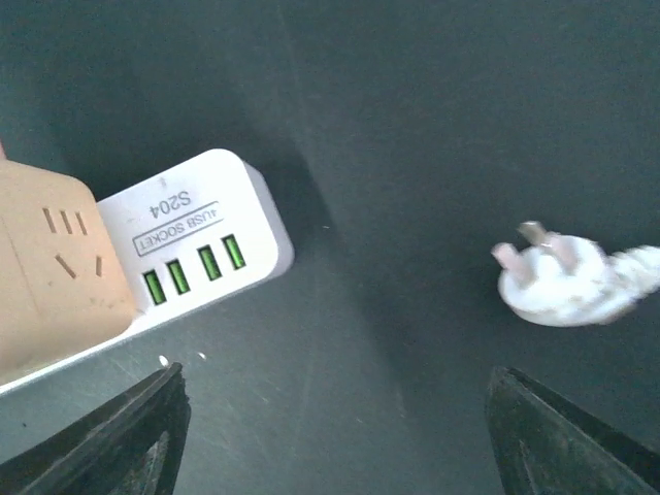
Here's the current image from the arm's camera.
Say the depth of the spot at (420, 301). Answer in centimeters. The z-distance from the camera to the spot at (420, 301) is 16.4 centimeters.
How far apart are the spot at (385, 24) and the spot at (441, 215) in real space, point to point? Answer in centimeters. The spot at (441, 215) lies at a distance from the spot at (385, 24) of about 8.4 centimeters.
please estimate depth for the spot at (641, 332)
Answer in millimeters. The distance from the camera to the spot at (641, 332) is 158 millimeters.
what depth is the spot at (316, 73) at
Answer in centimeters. The distance from the camera to the spot at (316, 73) is 17.0 centimeters.
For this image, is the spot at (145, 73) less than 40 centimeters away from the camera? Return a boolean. True
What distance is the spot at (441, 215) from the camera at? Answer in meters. The camera is separated from the spot at (441, 215) by 0.165 meters.
